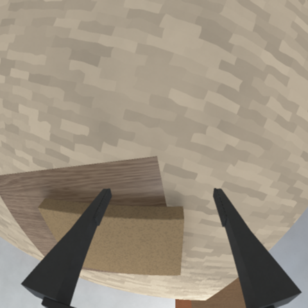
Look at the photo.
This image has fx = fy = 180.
Question: Along the viewing direction, how far away is the box located at (125, 236)?
A: 0.09 metres
B: 0.21 metres
C: 0.06 metres
D: 0.14 metres
Answer: B: 0.21 metres

Question: How far from the camera would you say point (255, 11) is?
A: 0.06 metres
B: 0.11 metres
C: 0.01 metres
D: 0.03 metres
Answer: B: 0.11 metres

Question: What's the camera depth reading for point (27, 135)?
A: 0.19 metres
B: 0.09 metres
C: 0.38 metres
Answer: A: 0.19 metres

Question: distance camera point (66, 227)
A: 0.08 metres
B: 0.22 metres
C: 0.13 metres
D: 0.35 metres
Answer: B: 0.22 metres

Question: From the box located at (125, 236), how far is point (255, 11)?
A: 1.33 metres
B: 0.30 metres
C: 0.14 metres
D: 0.63 metres
Answer: B: 0.30 metres

Question: the depth at point (185, 41)?
A: 0.13 metres
B: 0.07 metres
Answer: A: 0.13 metres

Question: When you look at this picture and think about how far things are from the camera, which would you say is nearer, point (38, 179) or point (36, 95)?
A: point (38, 179)
B: point (36, 95)
Answer: B: point (36, 95)

